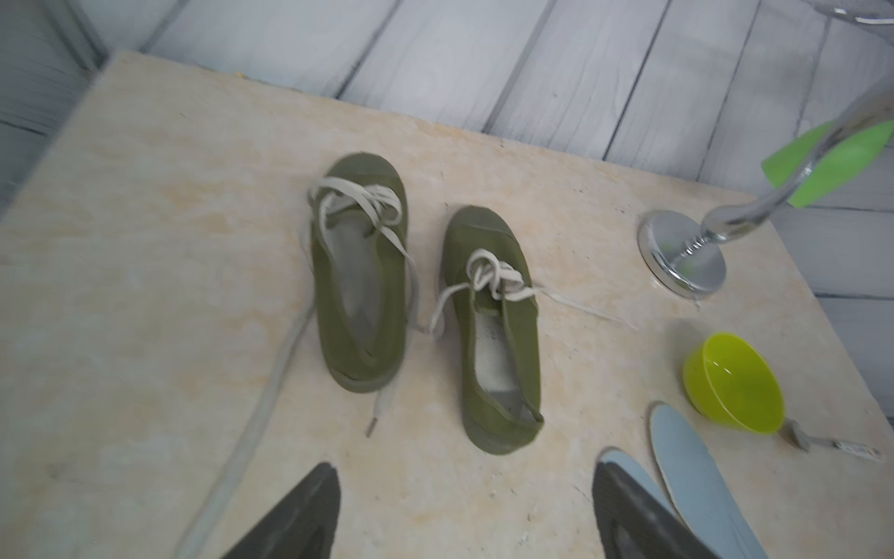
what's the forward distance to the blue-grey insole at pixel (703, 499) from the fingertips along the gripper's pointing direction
144 mm
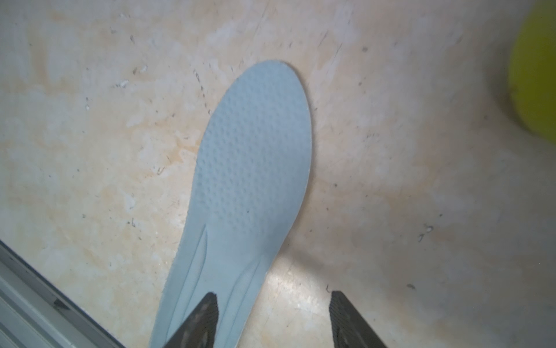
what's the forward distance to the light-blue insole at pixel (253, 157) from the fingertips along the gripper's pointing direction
69 mm
